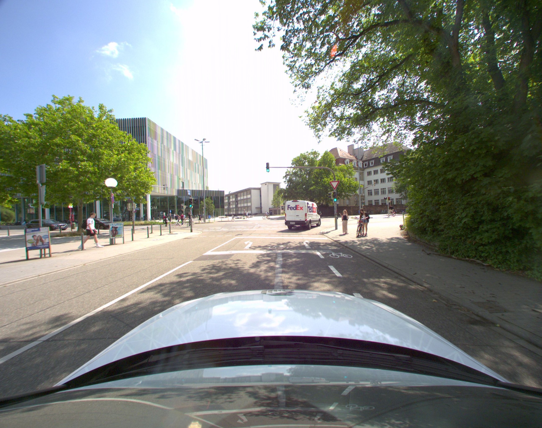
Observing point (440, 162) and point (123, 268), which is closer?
point (123, 268)

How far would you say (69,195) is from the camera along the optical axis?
52.3 feet

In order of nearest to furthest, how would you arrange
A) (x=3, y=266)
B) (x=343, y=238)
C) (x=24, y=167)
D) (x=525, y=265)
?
(x=525, y=265) → (x=3, y=266) → (x=343, y=238) → (x=24, y=167)

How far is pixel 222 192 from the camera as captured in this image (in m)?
77.4

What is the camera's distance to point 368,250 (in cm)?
773

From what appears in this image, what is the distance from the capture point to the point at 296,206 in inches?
670

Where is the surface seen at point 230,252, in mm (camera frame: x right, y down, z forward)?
(-1766, 1544, 8028)

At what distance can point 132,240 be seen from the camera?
1337 cm

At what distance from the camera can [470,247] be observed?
5615 mm

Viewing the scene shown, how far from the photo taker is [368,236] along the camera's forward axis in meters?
11.3

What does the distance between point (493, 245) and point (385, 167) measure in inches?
198

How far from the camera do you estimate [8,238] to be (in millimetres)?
16846

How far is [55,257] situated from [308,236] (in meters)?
12.2

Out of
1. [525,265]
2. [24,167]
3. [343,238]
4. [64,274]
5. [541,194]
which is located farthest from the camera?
[24,167]

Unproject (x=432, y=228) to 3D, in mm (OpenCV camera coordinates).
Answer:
(6278, 617, 8065)

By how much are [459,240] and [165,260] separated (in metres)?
9.57

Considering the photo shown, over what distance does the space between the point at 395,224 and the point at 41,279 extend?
20279mm

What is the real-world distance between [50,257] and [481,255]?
49.7 feet

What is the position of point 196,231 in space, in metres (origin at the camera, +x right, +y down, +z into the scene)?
(-7.91, 1.84, 20.39)

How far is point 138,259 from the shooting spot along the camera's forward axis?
7797 mm

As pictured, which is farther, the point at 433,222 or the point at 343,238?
the point at 343,238

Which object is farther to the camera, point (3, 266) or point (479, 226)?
point (3, 266)

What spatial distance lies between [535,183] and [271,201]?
75512 mm
